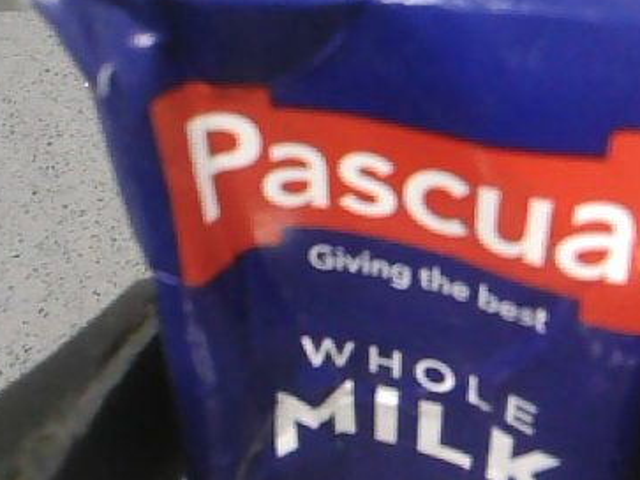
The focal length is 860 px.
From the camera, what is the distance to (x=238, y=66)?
0.074 m

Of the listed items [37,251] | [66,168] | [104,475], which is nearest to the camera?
[104,475]

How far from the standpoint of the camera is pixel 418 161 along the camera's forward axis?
82mm

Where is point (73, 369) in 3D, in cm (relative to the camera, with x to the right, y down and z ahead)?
(-2.5, 1.3, 9.5)

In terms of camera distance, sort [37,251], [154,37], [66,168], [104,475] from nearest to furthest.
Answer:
1. [154,37]
2. [104,475]
3. [37,251]
4. [66,168]

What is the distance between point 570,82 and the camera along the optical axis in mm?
74

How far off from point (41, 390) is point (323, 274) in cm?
3.0

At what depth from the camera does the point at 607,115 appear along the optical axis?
75 millimetres

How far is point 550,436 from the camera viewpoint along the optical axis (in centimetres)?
9.4

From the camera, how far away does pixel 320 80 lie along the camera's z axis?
0.254 ft

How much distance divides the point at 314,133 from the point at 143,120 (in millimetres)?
15

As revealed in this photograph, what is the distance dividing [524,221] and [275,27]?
0.030 meters

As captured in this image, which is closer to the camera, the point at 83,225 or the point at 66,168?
the point at 83,225

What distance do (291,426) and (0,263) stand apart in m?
0.253

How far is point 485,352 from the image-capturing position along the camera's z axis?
0.093 meters

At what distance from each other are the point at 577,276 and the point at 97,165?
313 mm

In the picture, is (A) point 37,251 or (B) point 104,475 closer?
(B) point 104,475

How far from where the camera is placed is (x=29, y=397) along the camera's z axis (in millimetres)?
90

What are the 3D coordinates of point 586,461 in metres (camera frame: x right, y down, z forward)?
(0.029, 0.024, 0.095)

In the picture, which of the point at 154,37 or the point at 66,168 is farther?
the point at 66,168

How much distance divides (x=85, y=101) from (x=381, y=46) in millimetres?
353

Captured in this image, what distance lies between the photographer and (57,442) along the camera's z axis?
8.5cm

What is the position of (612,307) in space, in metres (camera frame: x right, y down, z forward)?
(0.029, 0.007, 0.085)
